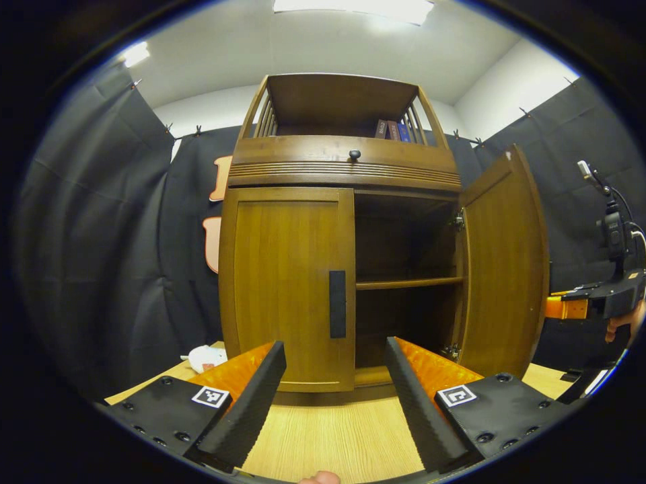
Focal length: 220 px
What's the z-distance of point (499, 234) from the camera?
30.0 cm.
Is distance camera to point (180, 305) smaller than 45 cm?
No.
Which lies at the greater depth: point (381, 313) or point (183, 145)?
Point (183, 145).
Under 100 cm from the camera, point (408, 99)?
Yes.
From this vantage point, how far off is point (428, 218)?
62.2 cm.
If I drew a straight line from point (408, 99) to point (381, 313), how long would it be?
98.0 cm.
